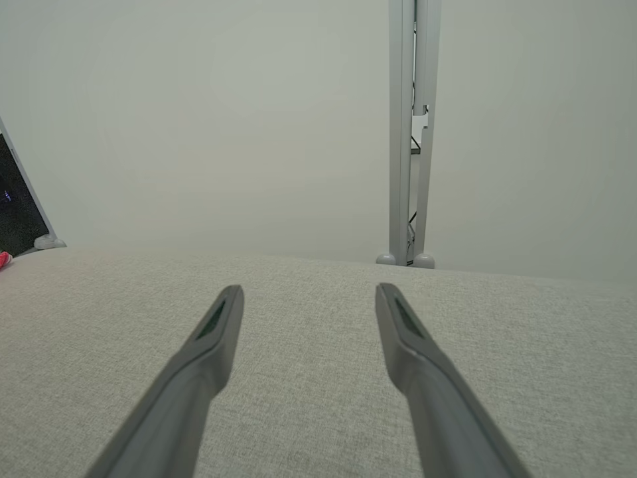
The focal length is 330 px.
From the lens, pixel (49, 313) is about 30.7 cm away.
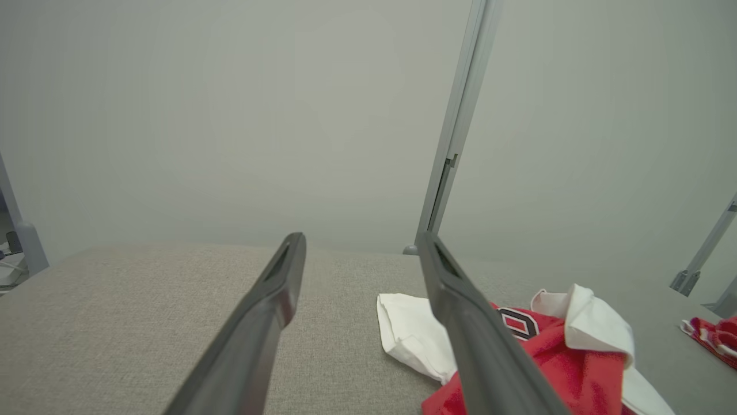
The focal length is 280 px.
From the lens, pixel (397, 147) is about 67.4 cm away.
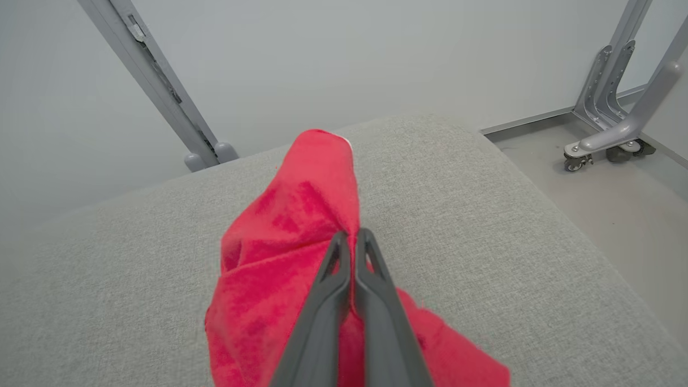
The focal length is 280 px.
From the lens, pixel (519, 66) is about 67.1 cm away.
